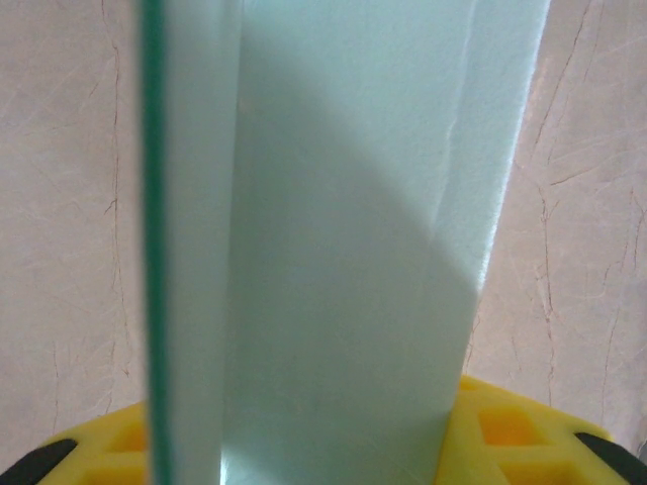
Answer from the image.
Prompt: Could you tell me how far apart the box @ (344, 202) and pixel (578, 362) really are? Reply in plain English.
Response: The distance is about 17.1cm.

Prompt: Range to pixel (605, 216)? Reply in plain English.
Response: Roughly 16.5cm.

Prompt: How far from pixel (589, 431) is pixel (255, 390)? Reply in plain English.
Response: Roughly 5.4cm.

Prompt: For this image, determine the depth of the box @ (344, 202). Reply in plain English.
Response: The box @ (344, 202) sits about 5.8cm away.

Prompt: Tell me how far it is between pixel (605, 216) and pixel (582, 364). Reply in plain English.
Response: Somewhere around 6.5cm.

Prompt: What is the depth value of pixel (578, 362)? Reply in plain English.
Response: That's 17.4cm.

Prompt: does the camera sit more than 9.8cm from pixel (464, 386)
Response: no

